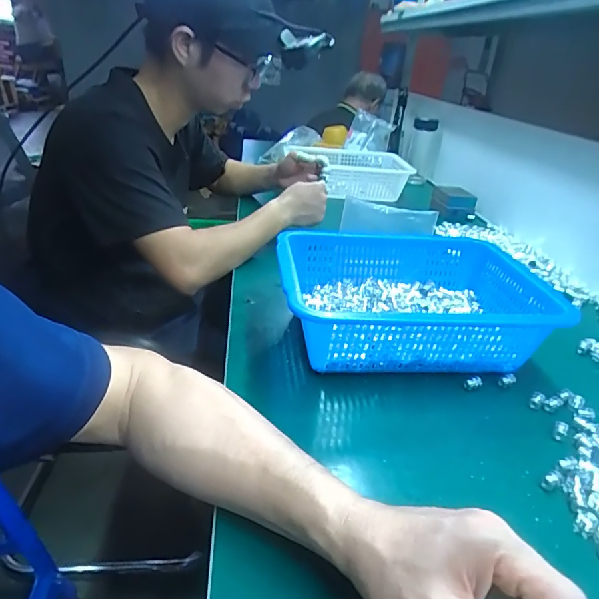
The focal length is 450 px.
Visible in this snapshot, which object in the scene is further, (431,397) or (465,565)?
(431,397)

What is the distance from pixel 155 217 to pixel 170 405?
0.373 meters

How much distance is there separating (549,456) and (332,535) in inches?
9.99

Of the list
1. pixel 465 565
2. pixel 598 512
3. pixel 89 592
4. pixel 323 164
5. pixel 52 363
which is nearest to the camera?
pixel 465 565

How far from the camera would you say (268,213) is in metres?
0.756

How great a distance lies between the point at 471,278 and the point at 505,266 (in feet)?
0.171

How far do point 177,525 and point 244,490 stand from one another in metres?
1.016

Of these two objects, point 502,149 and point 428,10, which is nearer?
point 502,149

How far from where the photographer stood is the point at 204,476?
31.8cm

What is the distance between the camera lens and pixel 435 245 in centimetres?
62.7

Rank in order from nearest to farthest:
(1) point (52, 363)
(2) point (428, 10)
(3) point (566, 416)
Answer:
(1) point (52, 363)
(3) point (566, 416)
(2) point (428, 10)

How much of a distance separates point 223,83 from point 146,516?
1.062 m

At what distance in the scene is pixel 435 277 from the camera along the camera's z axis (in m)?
0.646

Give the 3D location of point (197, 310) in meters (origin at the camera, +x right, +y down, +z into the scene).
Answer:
(-0.201, 0.022, 0.889)

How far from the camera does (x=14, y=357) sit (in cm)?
27.3

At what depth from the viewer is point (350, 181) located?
111.6cm

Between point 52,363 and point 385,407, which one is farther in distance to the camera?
point 385,407

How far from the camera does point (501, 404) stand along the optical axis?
47.8 centimetres

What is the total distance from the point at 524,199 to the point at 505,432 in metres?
0.876

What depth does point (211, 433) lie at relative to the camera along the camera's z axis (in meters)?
0.328

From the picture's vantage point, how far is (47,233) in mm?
833

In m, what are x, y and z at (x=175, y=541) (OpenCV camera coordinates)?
(-0.321, 0.630, 1.167)

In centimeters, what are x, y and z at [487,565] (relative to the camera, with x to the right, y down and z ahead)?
(9.4, 13.2, 22.3)
